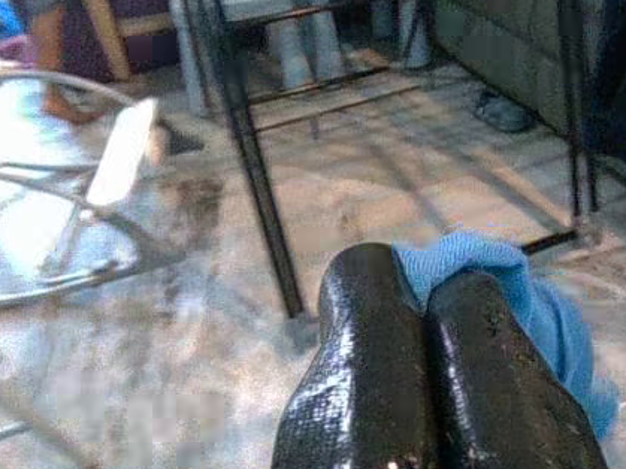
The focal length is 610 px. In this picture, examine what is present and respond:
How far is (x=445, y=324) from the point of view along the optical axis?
73 mm

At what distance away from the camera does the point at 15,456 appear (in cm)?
90.7

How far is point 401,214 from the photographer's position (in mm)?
1199

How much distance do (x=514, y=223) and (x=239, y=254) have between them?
0.530 meters

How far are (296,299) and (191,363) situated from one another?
20.5 cm

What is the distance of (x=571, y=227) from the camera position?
106.5 cm

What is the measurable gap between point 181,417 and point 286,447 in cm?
91.6

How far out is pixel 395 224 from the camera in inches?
46.42

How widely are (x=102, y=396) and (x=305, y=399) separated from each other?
0.983 metres

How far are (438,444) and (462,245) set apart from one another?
0.134ft

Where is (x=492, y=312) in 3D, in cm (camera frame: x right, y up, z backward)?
(2.2, -1.0, -7.3)

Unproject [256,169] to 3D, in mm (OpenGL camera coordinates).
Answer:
(-78, 91, -868)

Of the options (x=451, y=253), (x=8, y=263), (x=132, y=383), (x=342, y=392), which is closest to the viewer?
(x=342, y=392)

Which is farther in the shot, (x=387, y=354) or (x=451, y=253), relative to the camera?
(x=451, y=253)

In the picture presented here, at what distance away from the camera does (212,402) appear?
0.934 meters

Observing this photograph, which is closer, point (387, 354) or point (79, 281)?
point (387, 354)

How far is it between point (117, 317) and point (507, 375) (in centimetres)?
108.4

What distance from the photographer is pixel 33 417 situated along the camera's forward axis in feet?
2.382

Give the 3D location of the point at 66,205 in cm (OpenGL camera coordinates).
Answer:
(-51.0, 6.0, -132.4)

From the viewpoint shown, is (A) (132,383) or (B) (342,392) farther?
(A) (132,383)

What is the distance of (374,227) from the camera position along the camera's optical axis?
1178 millimetres

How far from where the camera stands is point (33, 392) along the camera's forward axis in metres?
0.983

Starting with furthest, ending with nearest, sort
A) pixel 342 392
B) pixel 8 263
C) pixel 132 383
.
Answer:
1. pixel 8 263
2. pixel 132 383
3. pixel 342 392
